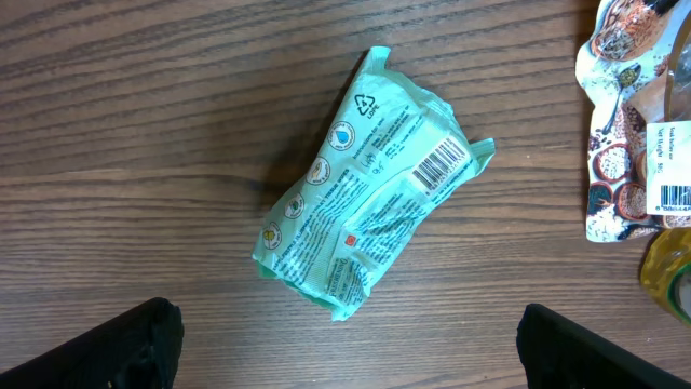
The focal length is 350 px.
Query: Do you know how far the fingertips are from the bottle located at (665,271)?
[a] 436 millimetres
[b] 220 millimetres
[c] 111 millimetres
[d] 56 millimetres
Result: b
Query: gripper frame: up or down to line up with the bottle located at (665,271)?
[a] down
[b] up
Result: a
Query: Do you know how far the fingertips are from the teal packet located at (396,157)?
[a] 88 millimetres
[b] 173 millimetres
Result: a
